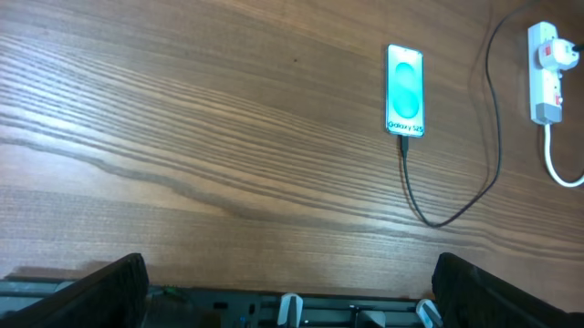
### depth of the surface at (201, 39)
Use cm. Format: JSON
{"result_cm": 37}

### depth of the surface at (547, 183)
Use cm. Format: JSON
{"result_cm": 56}

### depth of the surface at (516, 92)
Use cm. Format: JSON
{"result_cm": 56}

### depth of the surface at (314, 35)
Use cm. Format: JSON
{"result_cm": 43}

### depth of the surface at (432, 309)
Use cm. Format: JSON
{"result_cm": 41}

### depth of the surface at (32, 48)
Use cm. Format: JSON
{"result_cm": 31}

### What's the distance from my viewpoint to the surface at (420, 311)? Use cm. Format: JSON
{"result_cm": 41}

